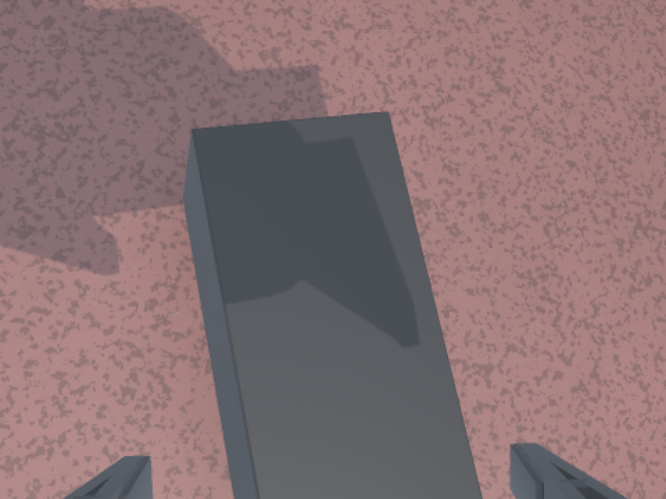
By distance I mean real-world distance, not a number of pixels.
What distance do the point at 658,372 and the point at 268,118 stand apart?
214 millimetres

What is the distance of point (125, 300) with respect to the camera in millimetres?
262

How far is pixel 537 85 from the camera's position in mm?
338

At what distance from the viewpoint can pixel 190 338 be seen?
265 millimetres

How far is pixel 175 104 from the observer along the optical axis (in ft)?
0.944

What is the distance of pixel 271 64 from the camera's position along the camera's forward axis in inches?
11.96

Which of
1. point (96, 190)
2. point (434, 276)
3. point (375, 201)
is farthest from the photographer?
point (434, 276)

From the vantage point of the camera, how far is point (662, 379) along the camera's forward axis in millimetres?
313

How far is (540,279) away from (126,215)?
0.606ft

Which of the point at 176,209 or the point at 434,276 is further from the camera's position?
the point at 434,276

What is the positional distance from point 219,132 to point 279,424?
3.63 inches

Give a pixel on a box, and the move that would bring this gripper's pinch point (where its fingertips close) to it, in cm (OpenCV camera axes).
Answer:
(322, 315), offset (-0.3, -3.1, 5.2)

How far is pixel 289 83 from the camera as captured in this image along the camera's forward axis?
0.304 m

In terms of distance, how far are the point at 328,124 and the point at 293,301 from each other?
61 mm

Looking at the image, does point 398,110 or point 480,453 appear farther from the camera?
point 398,110

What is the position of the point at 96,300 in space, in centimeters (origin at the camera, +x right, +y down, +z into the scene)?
(-9.1, 1.9, 26.0)

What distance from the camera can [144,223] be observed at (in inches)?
10.69

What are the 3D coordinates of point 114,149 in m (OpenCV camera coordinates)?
(-0.090, -0.041, 0.276)
